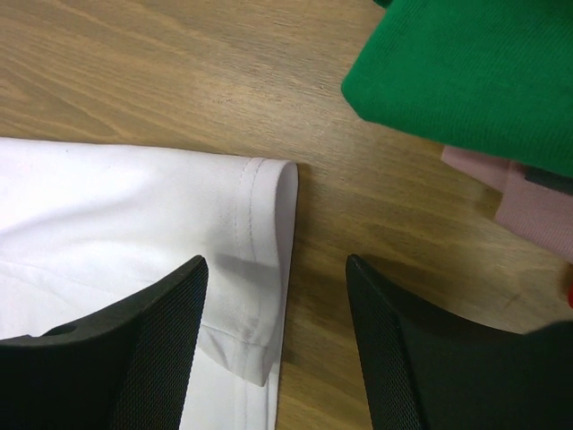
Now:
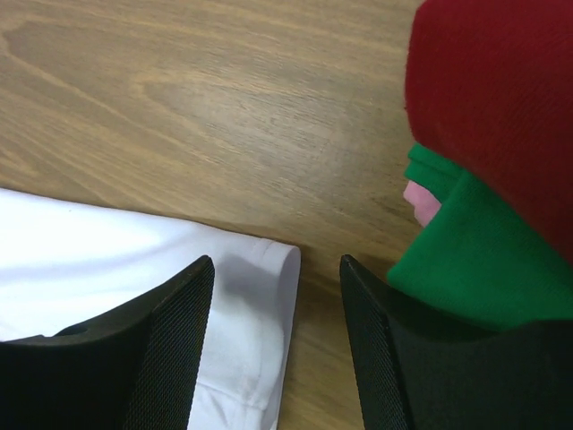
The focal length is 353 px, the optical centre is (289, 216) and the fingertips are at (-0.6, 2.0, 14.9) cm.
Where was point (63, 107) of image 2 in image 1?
[45, 22]
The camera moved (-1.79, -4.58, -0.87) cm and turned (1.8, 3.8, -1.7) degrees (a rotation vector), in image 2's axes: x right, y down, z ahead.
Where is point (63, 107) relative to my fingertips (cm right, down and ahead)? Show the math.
In image 1: (45, 22)
Lens distortion: small
Corrected for the turn = (45, 22) rotated by (-1.8, -3.8, 1.7) degrees = (19, 19)
Parallax in y = 19 - 107 = -88 px
Pixels from centre = 19 - 216 = -197 px
Depth = (focal length * move down - pixels from centre * move ahead) / parallax = (353 * (-4.58) - (-197) * (-0.87)) / (-88) = (-1616.74 - 171.39) / (-88) = -1788.13 / (-88) = 20.3 cm
Right of the camera ~ -13.2 cm
Down from the camera ~ -6.4 cm
Offset = (right, down, depth) - fingertips = (-13.2, -6.4, 20.3) - (-0.6, 2.0, 14.9) = (-12.6, -8.4, 5.4) cm
Between the fingers? no
